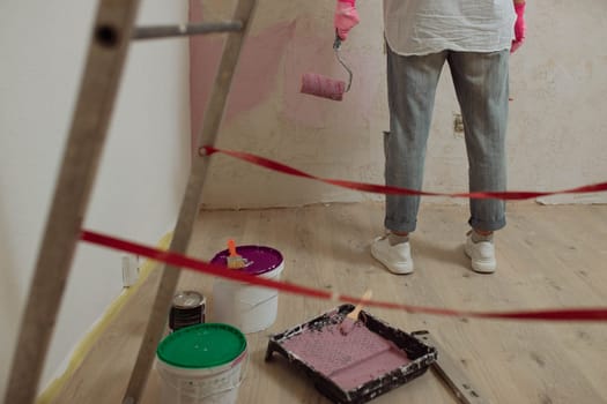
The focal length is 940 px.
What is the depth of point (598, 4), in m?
3.942
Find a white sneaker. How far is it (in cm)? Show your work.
Location: (392, 255)
Edges: (374, 241), (412, 269)
Apparent size = √((412 - 374)² + (269 - 241)²) = 47 px
True size ≈ 17.3 cm
Depth = focal length × true size / apparent size = 940 × 17.3 / 47 = 346.0 cm
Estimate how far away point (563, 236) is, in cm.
384.0
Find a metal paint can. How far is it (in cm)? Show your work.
Location: (186, 309)
Edges: (170, 329), (201, 294)
Apparent size = √((201 - 170)² + (329 - 294)²) = 47 px
True size ≈ 14.3 cm
Depth = focal length × true size / apparent size = 940 × 14.3 / 47 = 286.0 cm
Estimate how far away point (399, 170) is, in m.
3.351
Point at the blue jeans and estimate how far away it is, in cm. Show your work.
Location: (476, 126)
Edges: (412, 230), (456, 52)
Apparent size = √((456 - 412)² + (230 - 52)²) = 183 px
True size ≈ 64.9 cm
Depth = focal length × true size / apparent size = 940 × 64.9 / 183 = 333.4 cm
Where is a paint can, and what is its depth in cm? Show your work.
Location: (248, 296)
Edges: (237, 327), (261, 246)
Apparent size = √((261 - 237)² + (327 - 246)²) = 84 px
True size ≈ 26.7 cm
Depth = focal length × true size / apparent size = 940 × 26.7 / 84 = 298.8 cm
